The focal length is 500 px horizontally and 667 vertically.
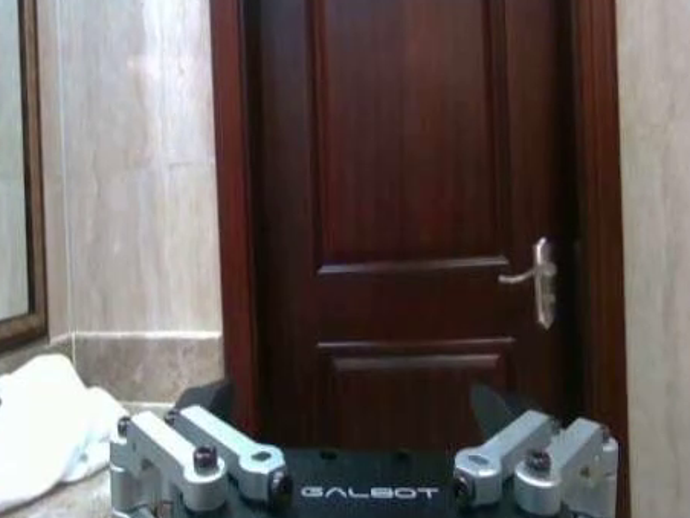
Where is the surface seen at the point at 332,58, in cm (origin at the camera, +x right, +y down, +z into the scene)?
(-3.0, -34.6, 113.1)

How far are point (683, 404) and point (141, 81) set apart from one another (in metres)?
1.220

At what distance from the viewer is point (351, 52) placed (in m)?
1.125

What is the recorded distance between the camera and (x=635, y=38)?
3.163 ft

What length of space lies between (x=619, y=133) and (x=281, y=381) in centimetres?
80.6

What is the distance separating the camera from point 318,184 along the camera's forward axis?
1.148 meters

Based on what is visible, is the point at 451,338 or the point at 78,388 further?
the point at 451,338

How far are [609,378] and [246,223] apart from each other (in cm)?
76.0

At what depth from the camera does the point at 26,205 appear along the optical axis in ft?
3.236

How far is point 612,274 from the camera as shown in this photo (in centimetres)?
97.0

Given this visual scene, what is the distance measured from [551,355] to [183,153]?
2.852 ft

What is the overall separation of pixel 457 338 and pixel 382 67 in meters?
0.485

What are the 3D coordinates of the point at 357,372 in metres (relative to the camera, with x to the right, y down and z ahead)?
(0.030, 0.192, 1.157)

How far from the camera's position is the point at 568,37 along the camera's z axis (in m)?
1.017

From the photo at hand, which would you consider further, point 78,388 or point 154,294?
point 154,294

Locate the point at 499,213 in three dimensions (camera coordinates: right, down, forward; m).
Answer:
(0.340, -0.077, 1.103)

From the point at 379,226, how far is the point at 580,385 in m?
0.483

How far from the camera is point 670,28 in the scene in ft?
3.136

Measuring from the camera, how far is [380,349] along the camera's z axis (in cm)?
114.8

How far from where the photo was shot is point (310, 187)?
1151 millimetres
